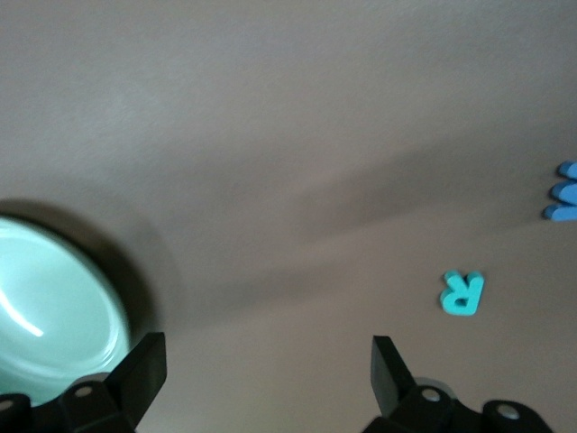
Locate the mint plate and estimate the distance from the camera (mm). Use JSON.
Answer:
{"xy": [54, 307], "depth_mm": 305}

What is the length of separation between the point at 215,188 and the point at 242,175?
2.2cm

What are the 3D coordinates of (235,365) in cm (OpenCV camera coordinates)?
(-5.1, 13.2, 31.7)

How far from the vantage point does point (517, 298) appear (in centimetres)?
26.0

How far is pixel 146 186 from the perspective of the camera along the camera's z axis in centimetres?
25.5

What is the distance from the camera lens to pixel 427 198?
237mm

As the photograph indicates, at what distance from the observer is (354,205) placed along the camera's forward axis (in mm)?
244

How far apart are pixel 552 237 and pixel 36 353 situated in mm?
449

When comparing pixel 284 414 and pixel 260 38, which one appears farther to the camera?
pixel 284 414

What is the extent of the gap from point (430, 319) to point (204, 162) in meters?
0.21

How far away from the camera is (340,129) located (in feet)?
0.74

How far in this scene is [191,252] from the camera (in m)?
0.27

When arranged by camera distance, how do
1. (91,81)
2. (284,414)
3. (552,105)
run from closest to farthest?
(552,105), (91,81), (284,414)

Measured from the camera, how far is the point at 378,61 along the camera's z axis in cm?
20.7

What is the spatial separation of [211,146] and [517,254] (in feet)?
0.75

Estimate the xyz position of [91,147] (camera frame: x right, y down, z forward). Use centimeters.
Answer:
(-14.2, -5.2, 24.7)

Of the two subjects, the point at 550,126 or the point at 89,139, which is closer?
the point at 550,126

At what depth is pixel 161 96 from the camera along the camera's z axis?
0.748 feet
